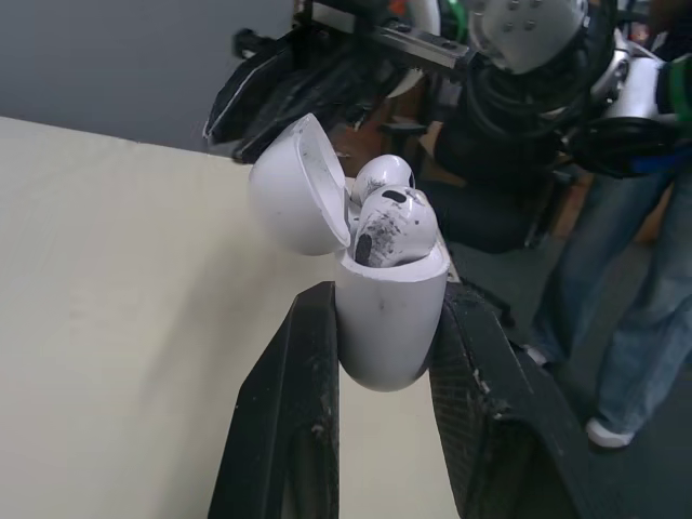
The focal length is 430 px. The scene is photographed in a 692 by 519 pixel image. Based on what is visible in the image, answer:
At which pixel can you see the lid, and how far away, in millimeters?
[297, 184], 73 millimeters

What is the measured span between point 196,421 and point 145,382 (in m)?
0.036

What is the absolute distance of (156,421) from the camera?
18.9cm

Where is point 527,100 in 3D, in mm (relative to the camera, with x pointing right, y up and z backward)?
(111, 100, -262)

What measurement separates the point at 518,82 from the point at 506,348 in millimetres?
238

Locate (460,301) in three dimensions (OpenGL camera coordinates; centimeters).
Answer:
(2.0, -0.7, -7.7)

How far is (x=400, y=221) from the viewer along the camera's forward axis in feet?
0.238

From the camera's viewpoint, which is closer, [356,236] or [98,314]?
[356,236]

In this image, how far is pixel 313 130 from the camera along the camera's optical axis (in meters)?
0.087

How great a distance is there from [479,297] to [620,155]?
27.3 cm

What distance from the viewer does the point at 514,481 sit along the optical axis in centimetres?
6.1

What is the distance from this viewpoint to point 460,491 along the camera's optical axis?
0.070 meters

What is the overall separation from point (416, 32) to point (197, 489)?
0.209m

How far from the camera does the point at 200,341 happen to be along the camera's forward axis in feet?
0.786

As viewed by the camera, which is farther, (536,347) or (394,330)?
(536,347)

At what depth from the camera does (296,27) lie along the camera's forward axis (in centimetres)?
18.5

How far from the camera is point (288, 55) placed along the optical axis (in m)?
0.173

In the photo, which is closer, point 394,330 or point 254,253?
point 394,330
